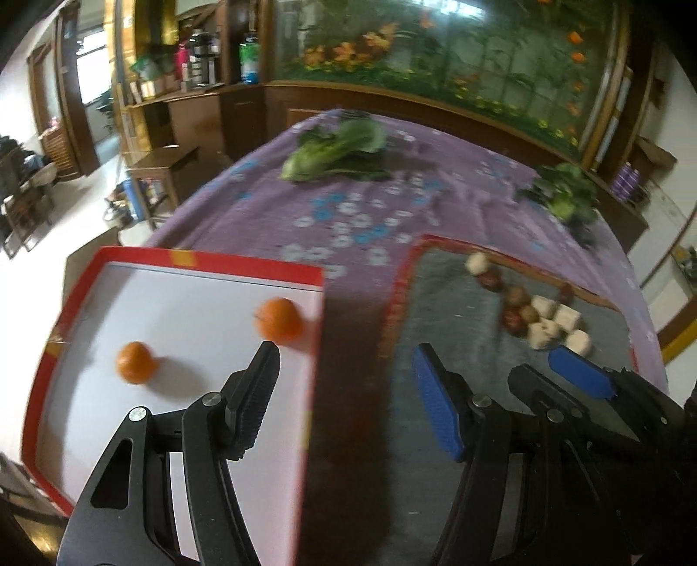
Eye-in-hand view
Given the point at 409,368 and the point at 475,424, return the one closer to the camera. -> the point at 475,424
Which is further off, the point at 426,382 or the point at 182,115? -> the point at 182,115
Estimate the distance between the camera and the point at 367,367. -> roughly 20.0 cm
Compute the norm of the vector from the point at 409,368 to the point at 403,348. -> roughly 1.8 cm
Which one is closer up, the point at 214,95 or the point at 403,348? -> the point at 403,348
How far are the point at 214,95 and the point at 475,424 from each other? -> roughly 156.0 cm
